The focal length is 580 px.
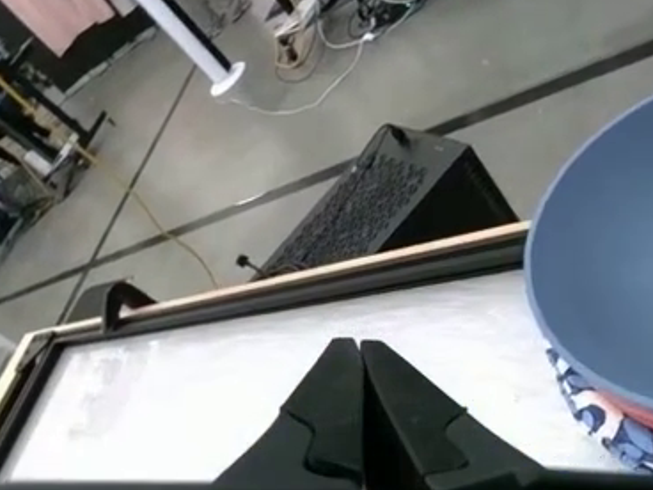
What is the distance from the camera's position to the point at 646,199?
11.03 inches

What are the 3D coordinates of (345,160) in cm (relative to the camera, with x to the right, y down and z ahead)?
(7.2, -34.0, 238.7)

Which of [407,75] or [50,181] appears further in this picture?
[50,181]

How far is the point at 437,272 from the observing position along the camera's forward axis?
43.2 centimetres

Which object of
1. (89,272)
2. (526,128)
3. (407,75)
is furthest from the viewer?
(89,272)

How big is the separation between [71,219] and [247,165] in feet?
5.355

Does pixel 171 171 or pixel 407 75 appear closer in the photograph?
pixel 407 75

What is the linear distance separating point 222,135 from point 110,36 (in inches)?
128.52

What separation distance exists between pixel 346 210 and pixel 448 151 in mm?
207

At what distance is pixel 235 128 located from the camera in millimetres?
3239

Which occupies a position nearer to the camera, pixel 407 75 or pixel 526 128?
pixel 526 128

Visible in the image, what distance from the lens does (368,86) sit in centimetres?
265.8

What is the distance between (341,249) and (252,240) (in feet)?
4.698

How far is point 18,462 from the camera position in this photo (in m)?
0.657

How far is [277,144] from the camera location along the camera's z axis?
2.820 metres

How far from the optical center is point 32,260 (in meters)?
3.752

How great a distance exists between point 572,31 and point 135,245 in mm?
2212

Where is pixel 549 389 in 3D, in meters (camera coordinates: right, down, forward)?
(0.128, 0.084, 0.338)

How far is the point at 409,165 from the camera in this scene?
1067mm

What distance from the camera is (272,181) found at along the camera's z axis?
103.40 inches

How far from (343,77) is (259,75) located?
2.736 ft

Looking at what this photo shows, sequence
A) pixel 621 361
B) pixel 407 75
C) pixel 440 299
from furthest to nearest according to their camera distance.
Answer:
pixel 407 75 → pixel 440 299 → pixel 621 361

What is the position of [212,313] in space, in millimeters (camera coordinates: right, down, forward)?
(-121, 72, 603)
